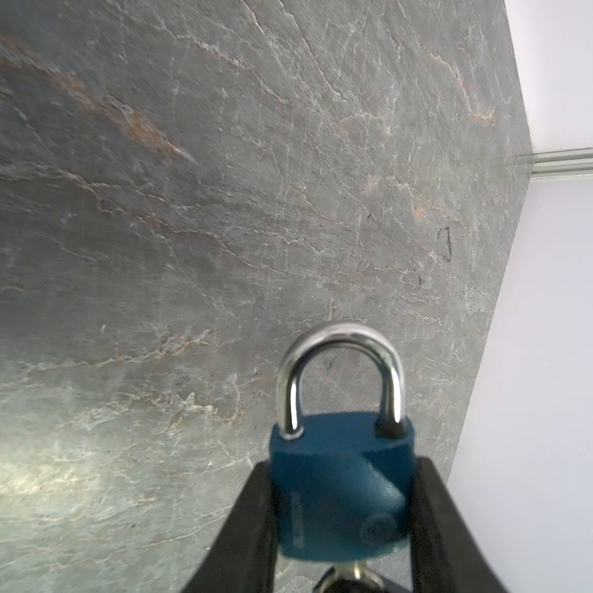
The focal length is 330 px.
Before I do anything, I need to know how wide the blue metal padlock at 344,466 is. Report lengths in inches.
1.4 in
